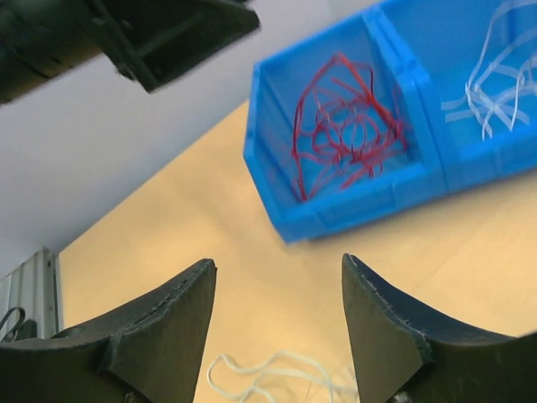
[INFO] the larger blue two-part bin @ (437, 36) depth: 42.0 centimetres
[INFO] the larger blue two-part bin @ (437, 36) lateral side: Right
